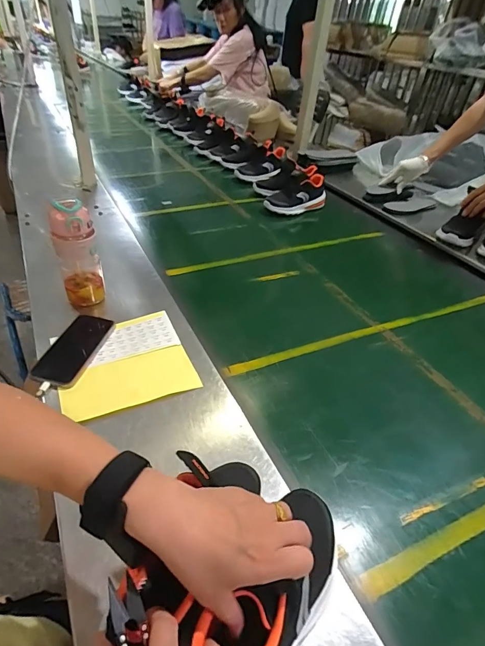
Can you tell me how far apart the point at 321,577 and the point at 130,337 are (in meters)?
0.451

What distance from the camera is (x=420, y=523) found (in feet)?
1.591

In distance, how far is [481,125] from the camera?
45.20 inches

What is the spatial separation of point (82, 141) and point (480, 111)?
115.1cm

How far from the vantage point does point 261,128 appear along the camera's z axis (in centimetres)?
157.6

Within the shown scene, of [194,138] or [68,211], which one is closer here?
[68,211]

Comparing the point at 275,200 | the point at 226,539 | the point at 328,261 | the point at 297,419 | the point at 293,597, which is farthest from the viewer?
the point at 328,261

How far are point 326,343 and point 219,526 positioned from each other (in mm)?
489

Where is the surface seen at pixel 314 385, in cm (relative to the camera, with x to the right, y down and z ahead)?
(12.0, 10.8, 64.7)

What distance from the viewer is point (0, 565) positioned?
2.974 ft

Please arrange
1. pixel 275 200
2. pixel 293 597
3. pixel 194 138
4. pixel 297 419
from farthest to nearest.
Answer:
pixel 194 138
pixel 275 200
pixel 297 419
pixel 293 597

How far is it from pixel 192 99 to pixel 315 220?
130.3 cm

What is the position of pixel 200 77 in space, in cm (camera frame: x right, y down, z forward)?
(-23.0, -131.0, 200.5)

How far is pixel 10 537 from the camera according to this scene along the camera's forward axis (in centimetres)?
95.1

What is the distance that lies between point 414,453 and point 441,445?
4.6 centimetres

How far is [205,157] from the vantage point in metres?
1.525

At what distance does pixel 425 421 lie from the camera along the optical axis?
0.609m

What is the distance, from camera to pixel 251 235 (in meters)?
1.035

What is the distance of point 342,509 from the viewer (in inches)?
19.09

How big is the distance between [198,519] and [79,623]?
0.202 m

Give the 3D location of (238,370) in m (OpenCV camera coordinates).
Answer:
(-0.009, 0.084, 0.653)
